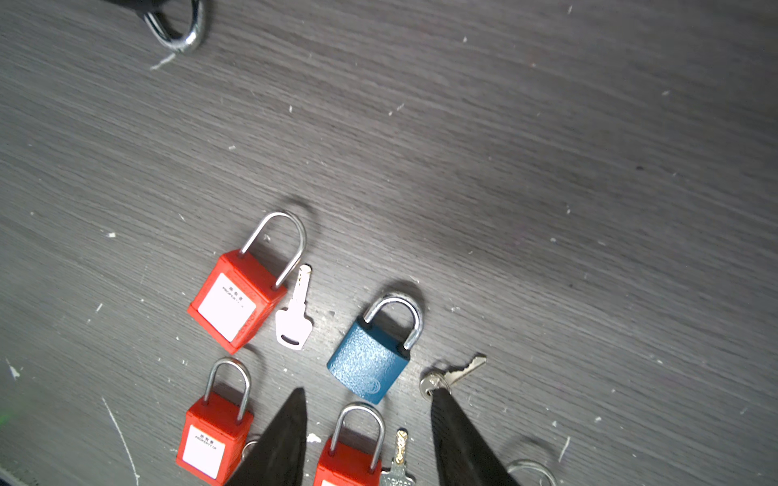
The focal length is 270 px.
To bring the red padlock near (239,296) horizontally closer to the blue padlock near (368,360), is moving it rightward in the image the wrong way?
no
Moving the center of a region of interest from the red padlock near (239,296) over to the blue padlock near (368,360), is the horizontal move to the right or left?
right
Gripper's leading side when heading for the key near (293,325), camera view: right or left?
left
